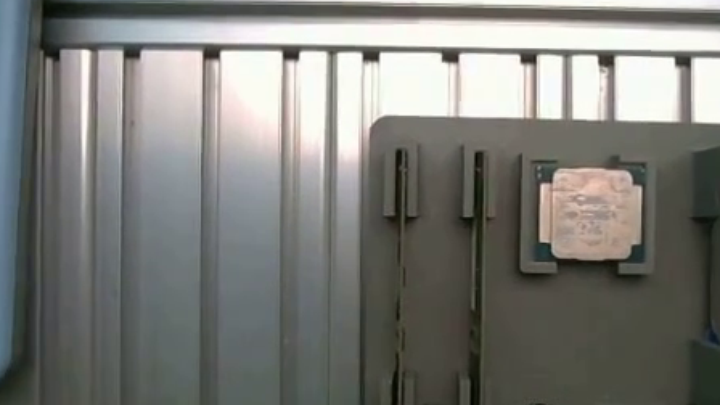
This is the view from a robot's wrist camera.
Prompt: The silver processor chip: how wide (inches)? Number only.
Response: 1.7

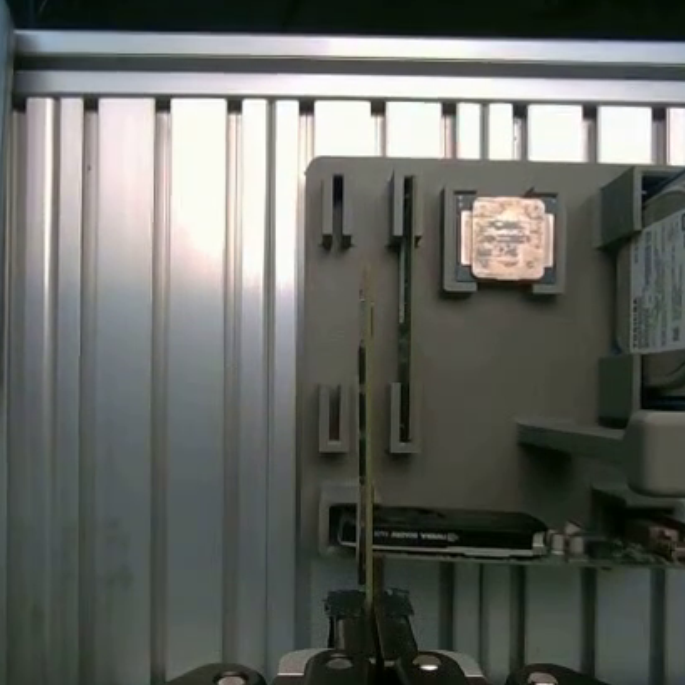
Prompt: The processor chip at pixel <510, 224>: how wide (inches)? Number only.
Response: 1.7

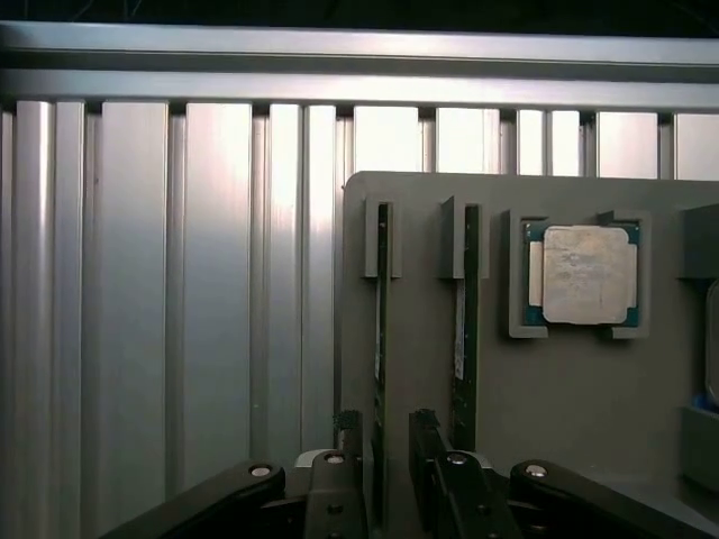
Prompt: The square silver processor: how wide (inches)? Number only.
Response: 1.6

